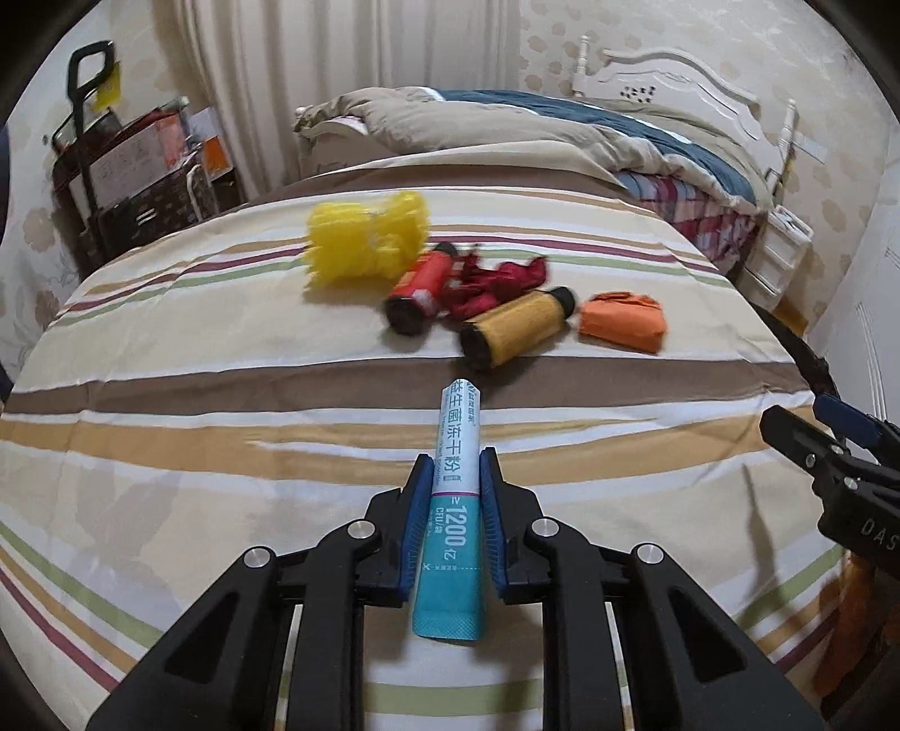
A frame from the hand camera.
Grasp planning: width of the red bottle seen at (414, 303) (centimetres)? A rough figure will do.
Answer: About 2 cm, judging by the image.
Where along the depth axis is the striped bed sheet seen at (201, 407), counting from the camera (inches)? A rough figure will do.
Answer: It's roughly 6 in from the lens.
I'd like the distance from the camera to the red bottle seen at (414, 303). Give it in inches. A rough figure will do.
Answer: Estimated at 6 in.
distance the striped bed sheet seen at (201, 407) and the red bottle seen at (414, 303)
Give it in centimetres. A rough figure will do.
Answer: Around 12 cm.
